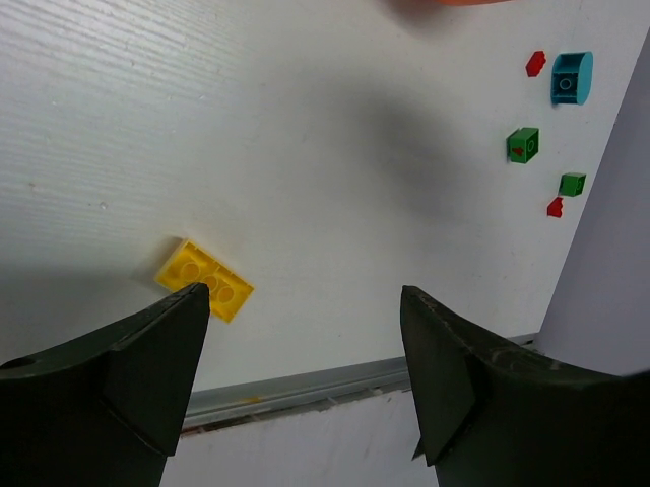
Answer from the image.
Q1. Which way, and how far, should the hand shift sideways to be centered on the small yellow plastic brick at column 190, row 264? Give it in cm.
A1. left: 7.3 cm

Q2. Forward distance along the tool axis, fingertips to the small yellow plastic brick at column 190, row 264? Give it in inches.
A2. 2.6 in

